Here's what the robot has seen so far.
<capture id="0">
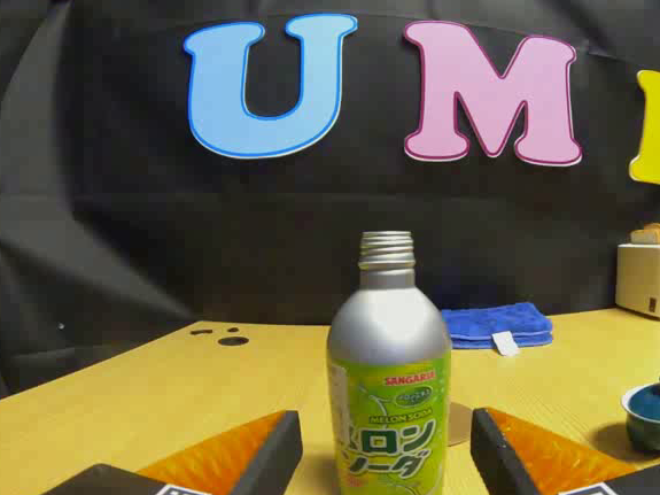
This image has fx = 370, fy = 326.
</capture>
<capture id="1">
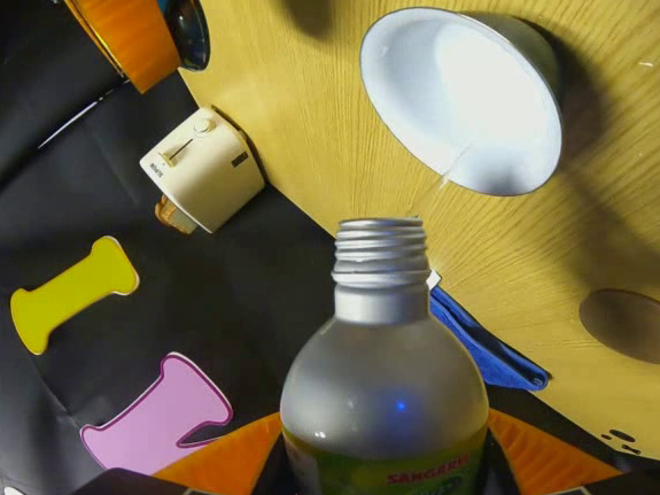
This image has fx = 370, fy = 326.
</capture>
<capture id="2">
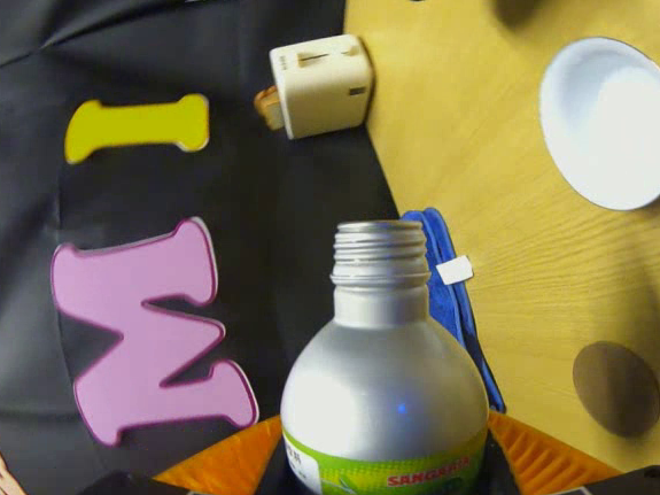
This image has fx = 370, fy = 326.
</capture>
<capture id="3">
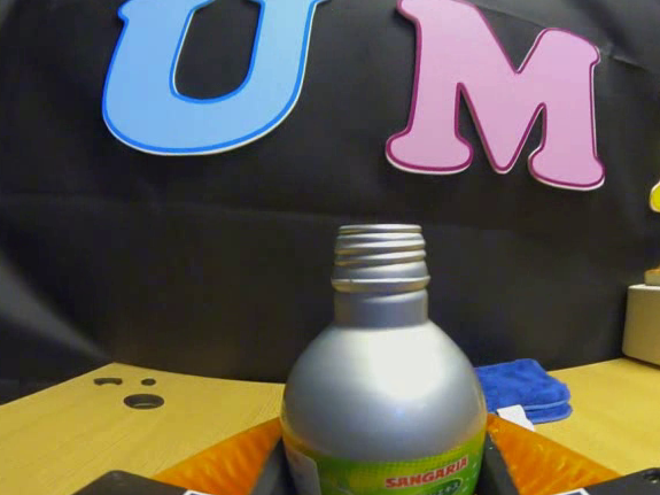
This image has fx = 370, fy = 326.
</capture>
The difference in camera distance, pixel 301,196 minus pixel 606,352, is -7.5 cm.
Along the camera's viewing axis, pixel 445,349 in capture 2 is 9.9 cm out.
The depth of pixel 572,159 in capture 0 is 58.4 cm.
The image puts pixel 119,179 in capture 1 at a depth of 68.5 cm.
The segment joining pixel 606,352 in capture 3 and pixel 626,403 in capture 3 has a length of 22.3 cm.
